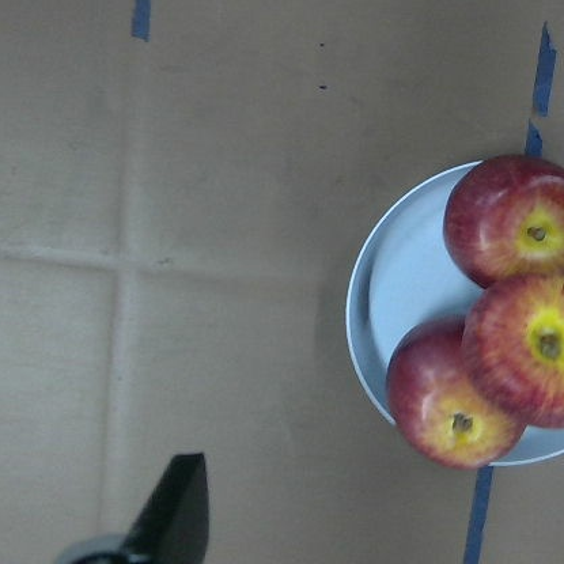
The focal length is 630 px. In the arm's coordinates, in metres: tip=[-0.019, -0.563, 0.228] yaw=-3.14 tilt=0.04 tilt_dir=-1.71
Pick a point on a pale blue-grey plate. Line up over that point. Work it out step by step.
Pale blue-grey plate: at (409, 280)
Where the gripper would land: (370, 313)
Gap right in the image: about 0.023 m
Gap up in the image: about 0.020 m
Image right, in the arm's axes = (cos(yaw), sin(yaw)) = (cos(-3.14), sin(-3.14)) = (-1.000, -0.002)
Image up, in the arm's axes = (-sin(yaw), cos(yaw)) = (0.002, -1.000)
Move = gap right * image right + gap up * image up = 0.023 * (-1.000, -0.002) + 0.020 * (0.002, -1.000) = (-0.023, -0.020) m
New position = tip + move = (-0.019, -0.563) + (-0.023, -0.020) = (-0.042, -0.583) m
Distance to move = sqrt((-0.023)^2 + (-0.020)^2) = 0.030 m
Lined up to begin with (within 0.02 m)? 0.030 >= 0.02, so no
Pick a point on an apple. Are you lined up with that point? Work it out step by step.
Apple: at (540, 349)
Where the gripper would land: (370, 313)
Gap right in the image: about 0.071 m
Gap up in the image: about 0.001 m
Image right, in the arm's axes = (cos(yaw), sin(yaw)) = (cos(-3.14), sin(-3.14)) = (-1.000, -0.002)
Image up, in the arm's axes = (-sin(yaw), cos(yaw)) = (0.002, -1.000)
Move = gap right * image right + gap up * image up = 0.071 * (-1.000, -0.002) + 0.001 * (0.002, -1.000) = (-0.071, -0.001) m
New position = tip + move = (-0.019, -0.563) + (-0.071, -0.001) = (-0.090, -0.564) m
Distance to move = sqrt((-0.071)^2 + (-0.001)^2) = 0.071 m
Lined up (within 0.02 m)? 0.071 >= 0.02, so no
